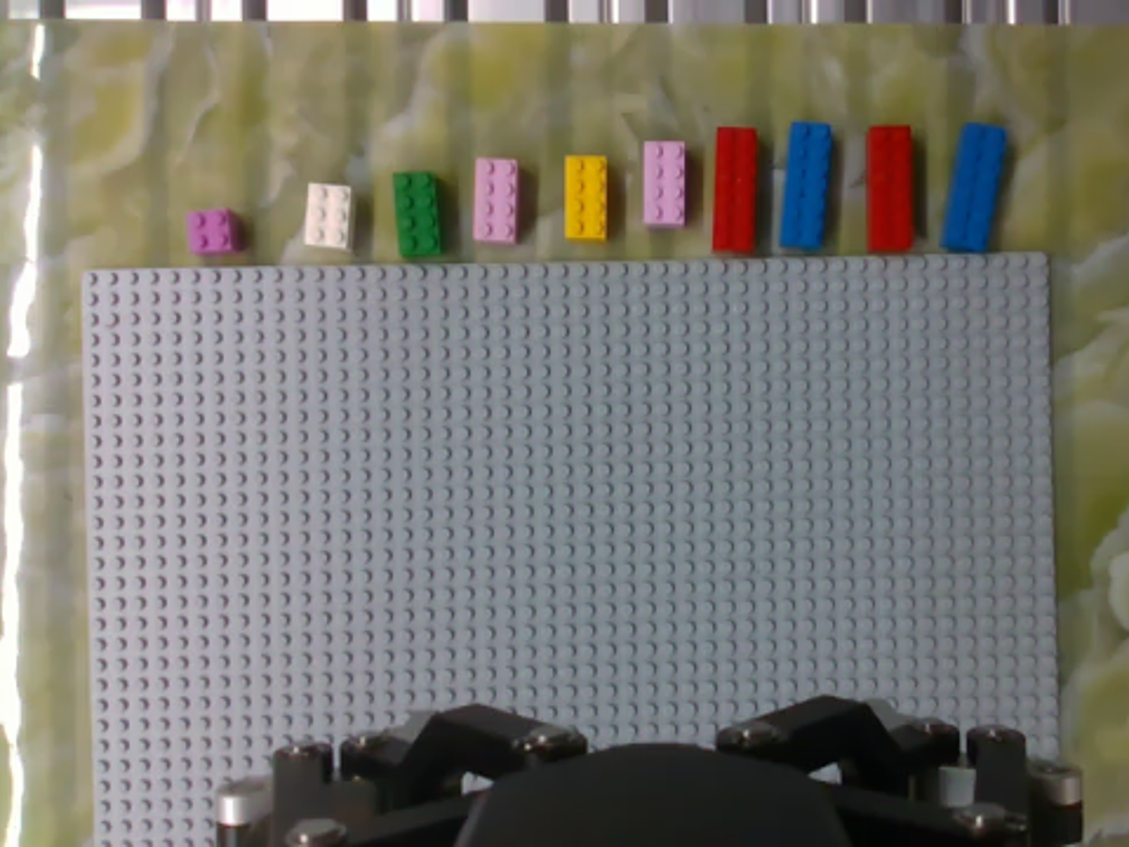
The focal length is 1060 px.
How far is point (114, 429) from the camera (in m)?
0.41
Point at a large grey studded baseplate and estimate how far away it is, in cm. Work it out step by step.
Pixel: (626, 497)
Endpoints: (91, 558), (1050, 537)
Apparent size = √((1050 − 91)² + (558 − 537)²) = 959 px
Physical size ≈ 37.5 cm
Depth = focal length × physical size / apparent size = 1060 × 37.5 / 959 = 41.4 cm
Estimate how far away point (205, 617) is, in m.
0.41
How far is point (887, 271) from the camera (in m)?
0.42
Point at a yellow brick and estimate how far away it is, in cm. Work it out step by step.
Pixel: (584, 165)
Endpoints: (585, 156), (585, 238)
Apparent size = 238 − 156 = 82 px
Physical size ≈ 3.2 cm
Depth = focal length × physical size / apparent size = 1060 × 3.2 / 82 = 41.4 cm
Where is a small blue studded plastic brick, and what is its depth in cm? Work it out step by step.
Pixel: (810, 156)
Endpoints: (800, 248), (812, 122)
Apparent size = √((812 − 800)² + (248 − 122)²) = 127 px
Physical size ≈ 4.9 cm
Depth = focal length × physical size / apparent size = 1060 × 4.9 / 127 = 40.9 cm
